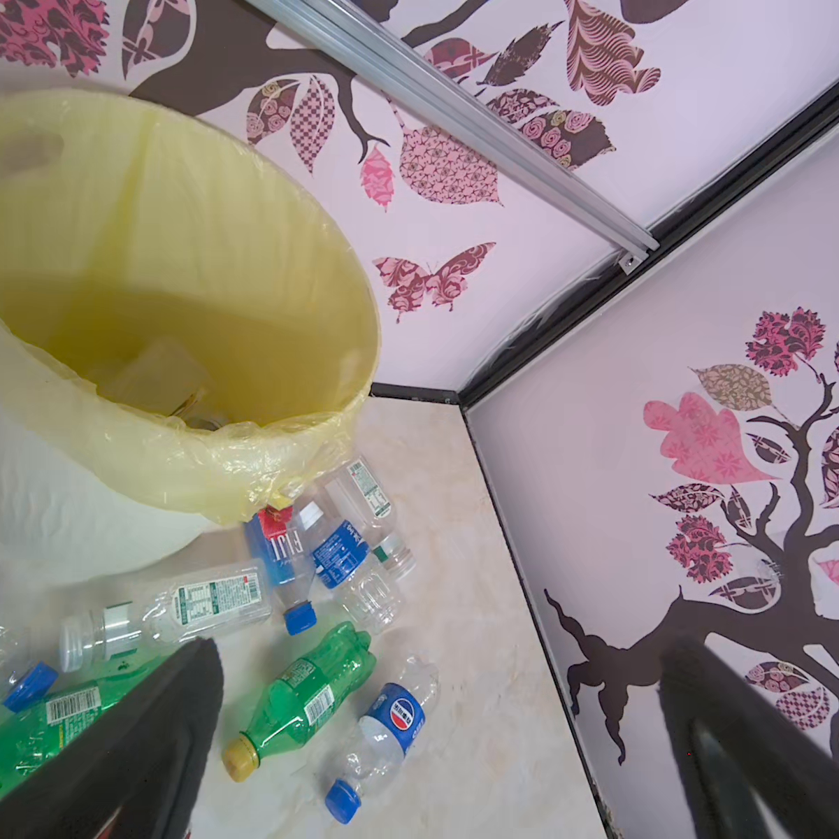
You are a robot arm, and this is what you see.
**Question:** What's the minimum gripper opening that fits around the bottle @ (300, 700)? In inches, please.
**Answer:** 2.3 in

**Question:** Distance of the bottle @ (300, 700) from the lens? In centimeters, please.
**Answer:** 43.5 cm

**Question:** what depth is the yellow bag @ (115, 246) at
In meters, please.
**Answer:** 0.408 m

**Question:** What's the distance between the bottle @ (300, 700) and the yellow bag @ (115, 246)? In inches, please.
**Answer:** 16.4 in

